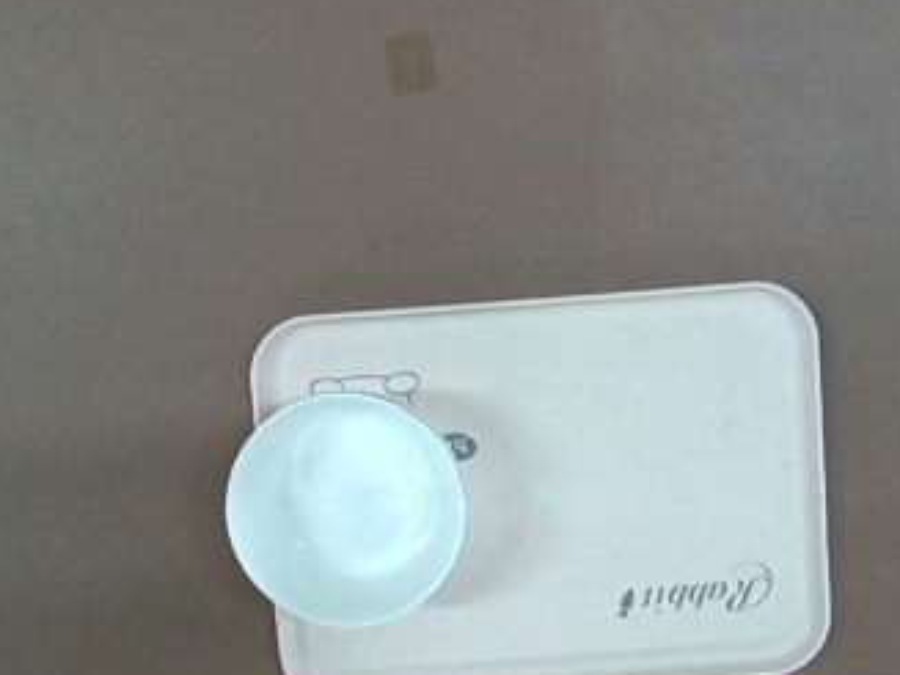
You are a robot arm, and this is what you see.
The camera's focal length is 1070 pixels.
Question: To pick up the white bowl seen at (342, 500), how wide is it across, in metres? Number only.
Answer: 0.118

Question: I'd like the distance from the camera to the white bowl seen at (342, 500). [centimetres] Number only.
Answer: 57.2

